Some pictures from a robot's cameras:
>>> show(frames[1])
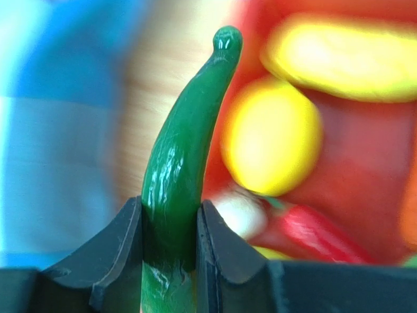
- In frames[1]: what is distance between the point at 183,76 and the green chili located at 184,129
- Close to 28.4 cm.
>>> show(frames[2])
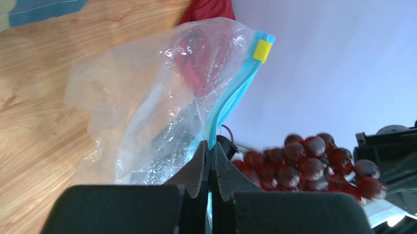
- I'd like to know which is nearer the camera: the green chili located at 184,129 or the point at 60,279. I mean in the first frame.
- That's the point at 60,279.
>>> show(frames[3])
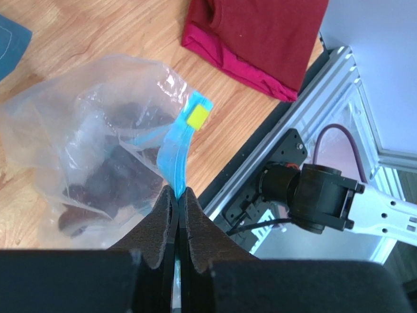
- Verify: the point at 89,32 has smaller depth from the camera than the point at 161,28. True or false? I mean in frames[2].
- True.
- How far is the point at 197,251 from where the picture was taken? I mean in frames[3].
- Estimated at 7.4 cm.
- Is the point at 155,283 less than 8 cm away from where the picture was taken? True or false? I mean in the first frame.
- False.
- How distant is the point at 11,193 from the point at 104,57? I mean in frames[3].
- Estimated: 17.4 cm.
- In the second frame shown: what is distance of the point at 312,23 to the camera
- Its depth is about 54.5 cm.
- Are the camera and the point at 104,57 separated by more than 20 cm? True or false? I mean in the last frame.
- True.
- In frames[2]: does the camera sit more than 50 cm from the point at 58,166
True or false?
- False.
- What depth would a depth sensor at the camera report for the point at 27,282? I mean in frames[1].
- About 3.6 cm.
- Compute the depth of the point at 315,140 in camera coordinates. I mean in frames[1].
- It's roughly 28.0 cm from the lens.
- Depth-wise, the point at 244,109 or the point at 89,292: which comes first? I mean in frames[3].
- I'd say the point at 89,292.
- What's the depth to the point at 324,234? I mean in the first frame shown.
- Roughly 27.4 cm from the viewpoint.
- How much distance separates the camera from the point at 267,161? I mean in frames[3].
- About 51.3 cm from the camera.
